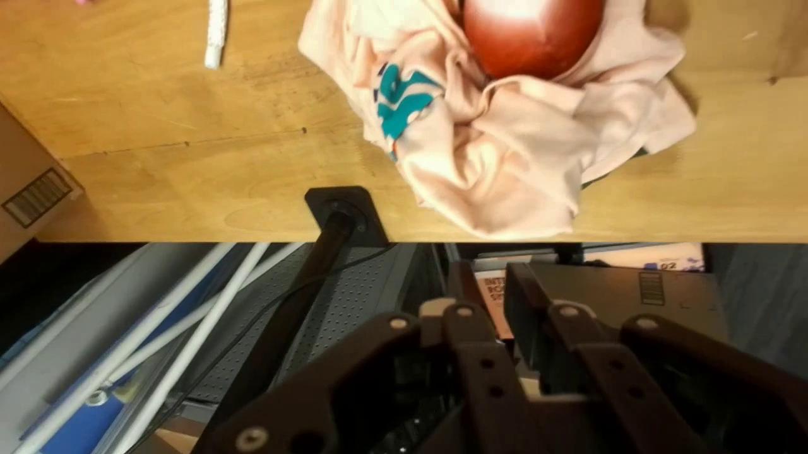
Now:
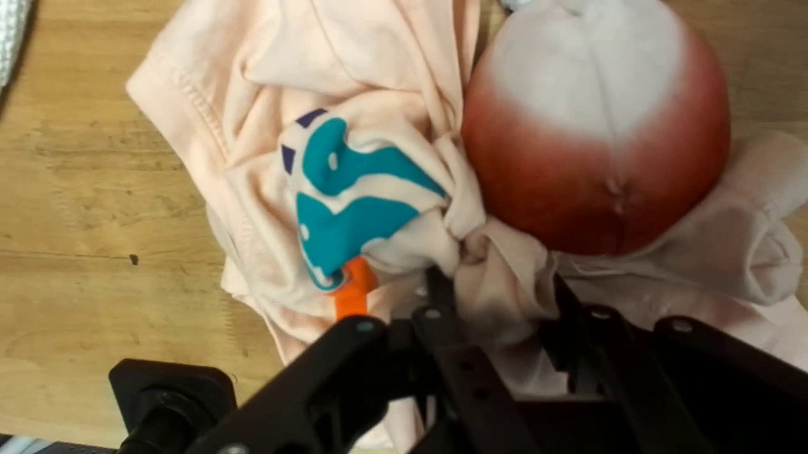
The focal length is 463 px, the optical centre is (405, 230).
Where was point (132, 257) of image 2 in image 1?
[303, 129]
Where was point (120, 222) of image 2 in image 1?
[293, 110]
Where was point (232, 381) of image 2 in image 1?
[369, 192]
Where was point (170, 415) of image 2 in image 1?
[341, 214]
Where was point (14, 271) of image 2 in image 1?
[244, 147]
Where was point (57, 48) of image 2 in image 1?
[244, 19]
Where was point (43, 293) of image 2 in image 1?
[261, 157]
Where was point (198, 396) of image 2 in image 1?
[353, 202]
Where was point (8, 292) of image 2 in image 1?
[243, 160]
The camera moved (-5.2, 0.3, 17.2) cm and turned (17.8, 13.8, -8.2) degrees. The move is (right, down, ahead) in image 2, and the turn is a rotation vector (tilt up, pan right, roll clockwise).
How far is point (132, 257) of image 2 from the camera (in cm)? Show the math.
In image 1: (303, 129)
Lens distortion: small
With the camera's turn undone = (303, 129) rotated by (-17.8, -13.8, 8.2) degrees = (187, 250)
Shift in x = 187 - 132 = 55 px
Pixels from centre = 187 - 405 = -218 px
Depth = (focal length * move right - pixels from centre * move ahead) / shift = (463 * (-5.2) - (-218) * 17.2) / 55 = (-2407.6 - (-3749.6)) / 55 = 1342 / 55 = 24.4 cm
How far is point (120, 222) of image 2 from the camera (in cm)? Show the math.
In image 1: (293, 110)
Lens distortion: small
With the camera's turn undone = (293, 110) rotated by (-17.8, -13.8, 8.2) degrees = (181, 229)
Shift in x = 181 - 120 = 61 px
Pixels from centre = 181 - 405 = -224 px
Depth = (focal length * move right - pixels from centre * move ahead) / shift = (463 * (-5.2) - (-224) * 17.2) / 61 = (-2407.6 - (-3852.8)) / 61 = 1445.2 / 61 = 23.7 cm
